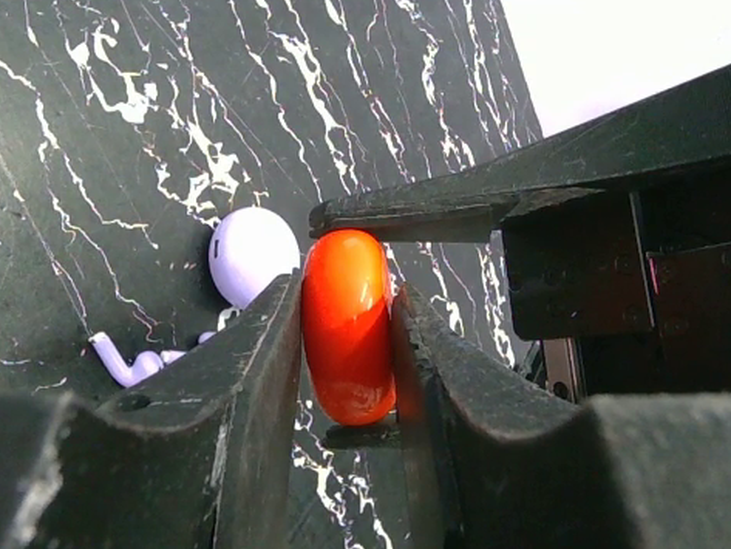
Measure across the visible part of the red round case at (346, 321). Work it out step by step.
True span: about 4.6 cm
Opposite edges: (342, 230), (351, 425)
Span in the image = sqrt((351 - 342)^2 + (425 - 230)^2) = 195 px
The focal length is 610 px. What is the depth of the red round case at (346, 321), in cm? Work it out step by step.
Distance from the camera = focal length * true span / span in the image = 610 * 4.6 / 195 = 14.4 cm
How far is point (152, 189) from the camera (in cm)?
26.1
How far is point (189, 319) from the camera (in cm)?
26.5
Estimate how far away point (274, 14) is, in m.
0.350
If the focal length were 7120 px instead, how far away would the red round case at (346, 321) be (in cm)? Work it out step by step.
Distance from the camera = focal length * true span / span in the image = 7120 * 4.6 / 195 = 168.0 cm
